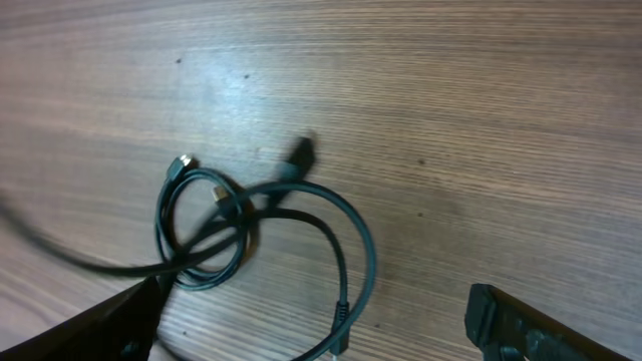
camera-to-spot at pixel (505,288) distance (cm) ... 24.2
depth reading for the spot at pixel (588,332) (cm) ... 22.6
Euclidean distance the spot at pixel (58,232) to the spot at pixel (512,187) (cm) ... 49.2
